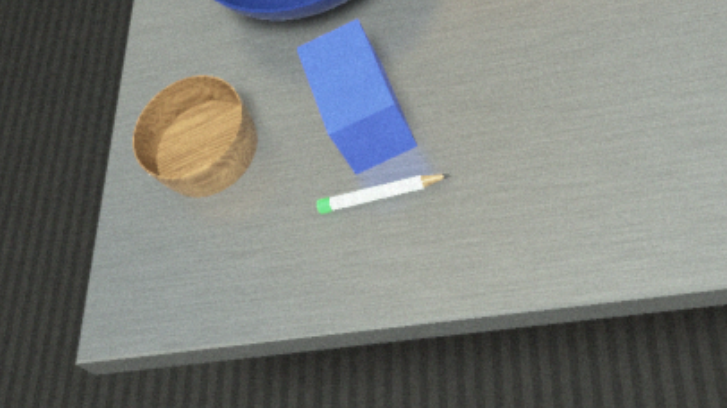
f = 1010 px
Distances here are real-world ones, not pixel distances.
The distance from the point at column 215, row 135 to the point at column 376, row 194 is 152mm.
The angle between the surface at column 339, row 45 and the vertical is 90°.
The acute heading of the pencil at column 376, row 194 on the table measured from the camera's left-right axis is 5°.
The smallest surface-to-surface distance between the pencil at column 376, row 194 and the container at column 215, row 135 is 72mm.
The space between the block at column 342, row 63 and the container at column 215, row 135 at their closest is 56mm.
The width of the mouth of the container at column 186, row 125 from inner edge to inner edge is 88mm.
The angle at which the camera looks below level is 57°.
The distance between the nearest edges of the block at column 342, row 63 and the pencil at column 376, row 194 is 17mm.
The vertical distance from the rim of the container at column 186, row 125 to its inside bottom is 31mm.
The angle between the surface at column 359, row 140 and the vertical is 0°.
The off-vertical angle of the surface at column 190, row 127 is 90°.
